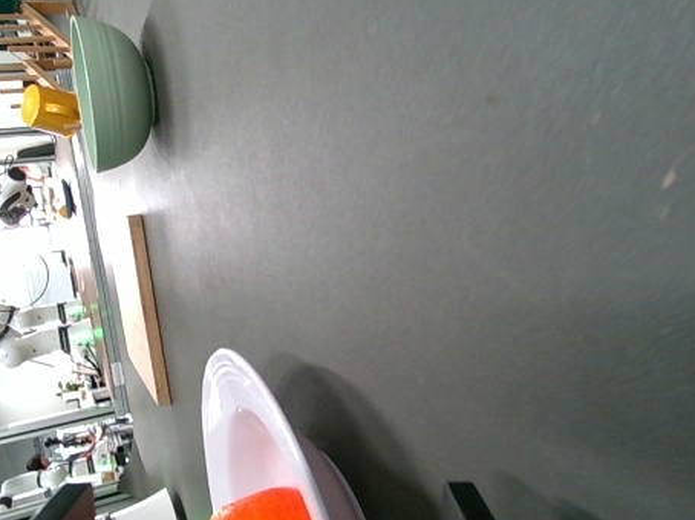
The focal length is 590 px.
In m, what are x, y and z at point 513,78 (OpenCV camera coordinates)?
(0.037, -0.041, 0.140)

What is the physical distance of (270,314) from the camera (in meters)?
0.318

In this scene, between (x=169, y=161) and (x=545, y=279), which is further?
(x=169, y=161)

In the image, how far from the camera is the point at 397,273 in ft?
0.643

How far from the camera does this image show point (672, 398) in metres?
0.115

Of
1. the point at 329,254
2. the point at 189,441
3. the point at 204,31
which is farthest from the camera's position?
the point at 189,441

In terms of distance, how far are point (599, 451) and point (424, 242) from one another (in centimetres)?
7.5

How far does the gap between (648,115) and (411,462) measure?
137mm

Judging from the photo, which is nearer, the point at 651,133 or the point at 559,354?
the point at 651,133

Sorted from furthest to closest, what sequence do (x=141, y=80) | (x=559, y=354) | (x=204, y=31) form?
1. (x=141, y=80)
2. (x=204, y=31)
3. (x=559, y=354)

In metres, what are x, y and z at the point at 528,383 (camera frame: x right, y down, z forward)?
(0.045, 0.031, 0.149)

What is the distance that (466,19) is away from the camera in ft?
0.496

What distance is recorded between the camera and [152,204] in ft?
1.966

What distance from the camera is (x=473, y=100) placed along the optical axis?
15.3cm

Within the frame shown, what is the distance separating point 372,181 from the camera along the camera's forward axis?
7.95 inches

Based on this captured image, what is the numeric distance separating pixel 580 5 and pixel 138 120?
438mm

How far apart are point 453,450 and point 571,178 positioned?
9.3cm

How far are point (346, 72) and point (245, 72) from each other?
105 mm

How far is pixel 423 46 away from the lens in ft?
0.549

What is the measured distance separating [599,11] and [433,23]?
0.052 m

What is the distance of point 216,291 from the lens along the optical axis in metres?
0.417

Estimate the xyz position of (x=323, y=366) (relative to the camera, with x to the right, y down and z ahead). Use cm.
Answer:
(-1.1, 4.8, 26.4)

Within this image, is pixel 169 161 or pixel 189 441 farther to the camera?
pixel 189 441
